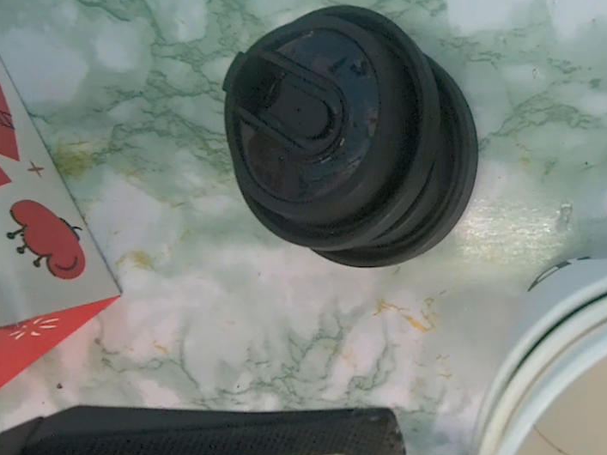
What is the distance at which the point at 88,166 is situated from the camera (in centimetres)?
32.8

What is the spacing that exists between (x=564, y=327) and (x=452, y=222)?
13.6 cm

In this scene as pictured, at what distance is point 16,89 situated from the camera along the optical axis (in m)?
0.345

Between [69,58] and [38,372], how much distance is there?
0.502 feet

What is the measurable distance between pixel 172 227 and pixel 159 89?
6.3cm

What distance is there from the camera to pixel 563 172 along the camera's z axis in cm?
21.5

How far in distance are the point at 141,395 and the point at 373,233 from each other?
16.7 cm

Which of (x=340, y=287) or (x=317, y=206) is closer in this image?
(x=317, y=206)

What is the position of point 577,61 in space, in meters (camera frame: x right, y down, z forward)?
(0.109, -0.063, 0.210)

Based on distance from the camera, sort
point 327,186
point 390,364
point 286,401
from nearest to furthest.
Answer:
point 327,186 < point 390,364 < point 286,401

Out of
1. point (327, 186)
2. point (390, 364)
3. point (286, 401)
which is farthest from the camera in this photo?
point (286, 401)

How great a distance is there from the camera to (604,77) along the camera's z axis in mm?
205

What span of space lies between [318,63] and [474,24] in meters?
0.069

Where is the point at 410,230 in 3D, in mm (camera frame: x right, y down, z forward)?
(44, 1, 225)

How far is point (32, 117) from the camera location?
34.2cm

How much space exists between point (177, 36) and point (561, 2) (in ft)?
0.589

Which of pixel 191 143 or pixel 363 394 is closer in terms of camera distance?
pixel 363 394

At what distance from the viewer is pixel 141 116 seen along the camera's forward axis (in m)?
0.311

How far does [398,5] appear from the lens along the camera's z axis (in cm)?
24.5

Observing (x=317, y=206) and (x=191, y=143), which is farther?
(x=191, y=143)

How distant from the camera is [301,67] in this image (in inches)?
8.70

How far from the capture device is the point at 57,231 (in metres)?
0.312

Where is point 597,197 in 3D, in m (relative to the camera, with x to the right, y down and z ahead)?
(0.117, -0.012, 0.209)
